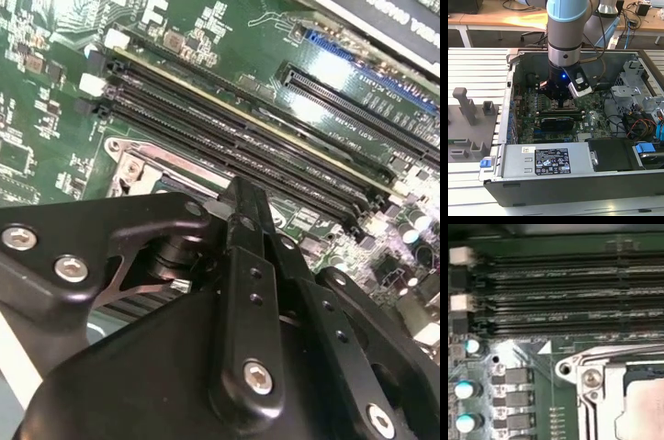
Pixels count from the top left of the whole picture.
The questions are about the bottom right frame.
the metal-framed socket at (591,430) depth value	18.6cm
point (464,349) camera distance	20.2cm
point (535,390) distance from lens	19.7cm
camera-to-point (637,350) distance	19.0cm
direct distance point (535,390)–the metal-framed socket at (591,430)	3.3cm
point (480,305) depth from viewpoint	19.5cm
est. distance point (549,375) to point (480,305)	4.4cm
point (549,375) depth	19.7cm
